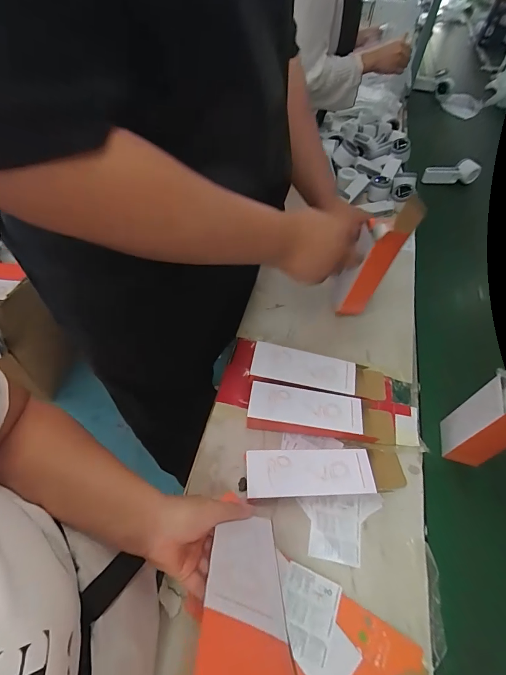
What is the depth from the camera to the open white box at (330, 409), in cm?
56.3
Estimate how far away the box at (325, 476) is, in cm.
50.4
